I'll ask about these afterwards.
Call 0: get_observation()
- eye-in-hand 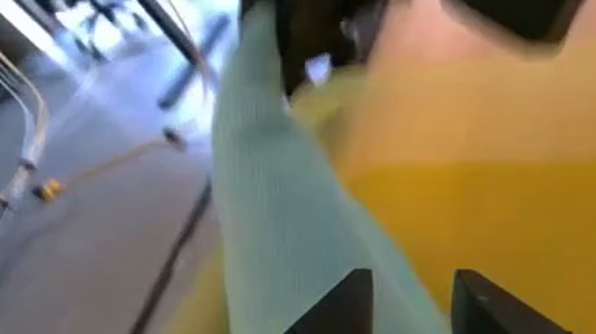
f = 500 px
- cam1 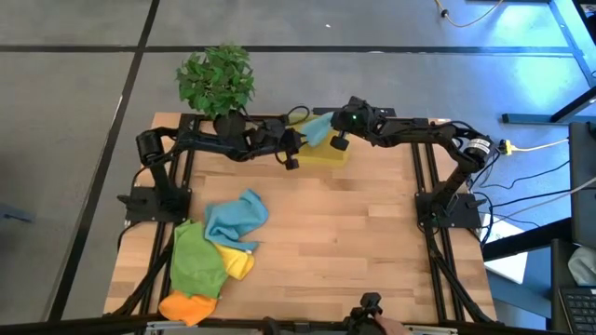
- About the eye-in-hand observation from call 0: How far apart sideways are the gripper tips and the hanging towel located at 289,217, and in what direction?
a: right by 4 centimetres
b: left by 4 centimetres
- b
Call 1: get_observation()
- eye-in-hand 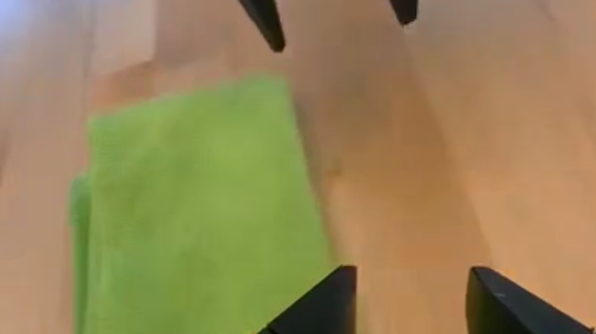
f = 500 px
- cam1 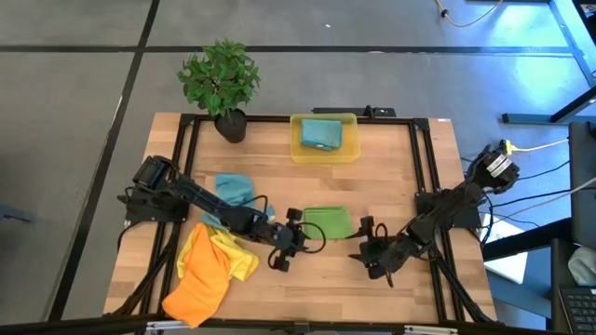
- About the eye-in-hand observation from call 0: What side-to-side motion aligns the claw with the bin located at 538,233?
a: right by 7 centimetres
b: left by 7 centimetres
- a
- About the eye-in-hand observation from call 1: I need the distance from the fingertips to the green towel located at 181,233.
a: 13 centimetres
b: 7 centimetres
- a
